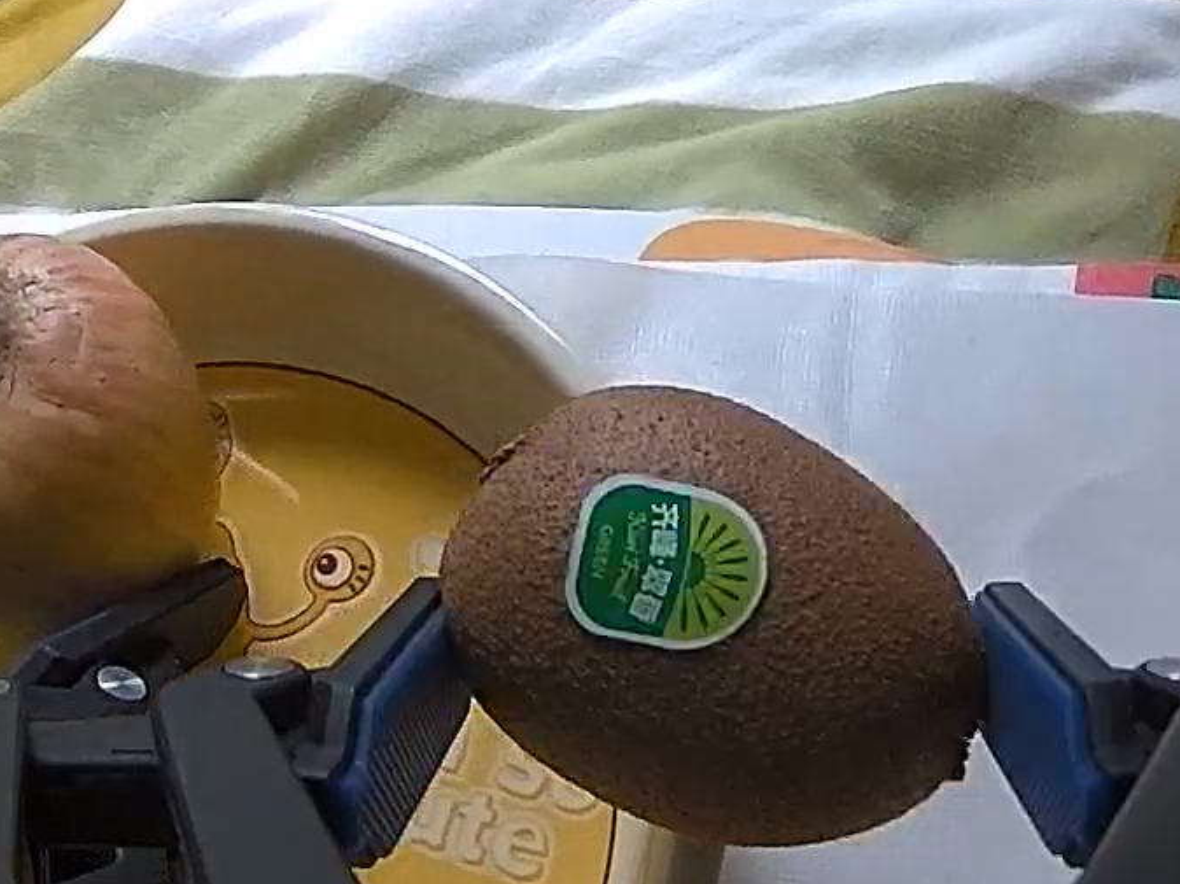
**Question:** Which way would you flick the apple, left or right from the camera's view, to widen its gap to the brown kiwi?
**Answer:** left

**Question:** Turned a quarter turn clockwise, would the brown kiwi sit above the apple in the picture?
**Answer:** no

